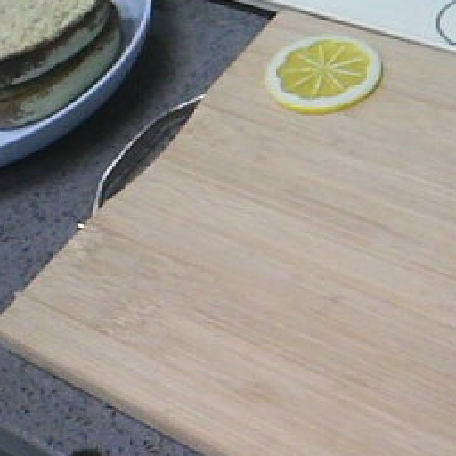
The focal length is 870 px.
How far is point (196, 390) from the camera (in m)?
0.339
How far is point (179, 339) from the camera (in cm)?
35.4
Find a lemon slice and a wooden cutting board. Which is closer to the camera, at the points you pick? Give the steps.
Lemon slice: pixel (323, 73), depth ~ 43.9 cm
Wooden cutting board: pixel (310, 296), depth ~ 35.8 cm
Comparison: 35.8 < 43.9
Answer: wooden cutting board
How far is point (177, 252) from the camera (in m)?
0.383
